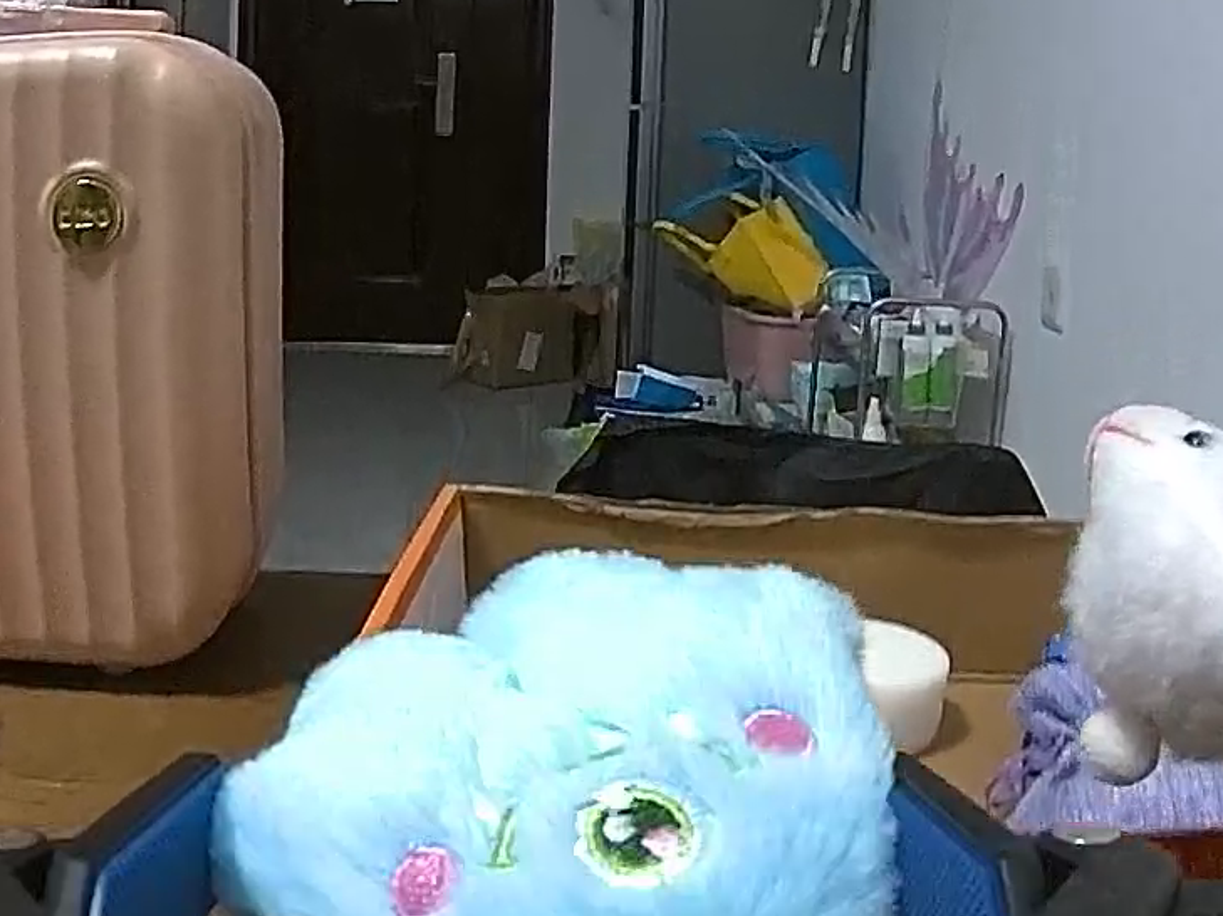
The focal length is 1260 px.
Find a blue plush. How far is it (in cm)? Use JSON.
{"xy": [567, 841], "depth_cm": 12.3}
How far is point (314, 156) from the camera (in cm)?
462.1
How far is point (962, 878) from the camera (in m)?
0.12
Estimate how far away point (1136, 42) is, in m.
1.49
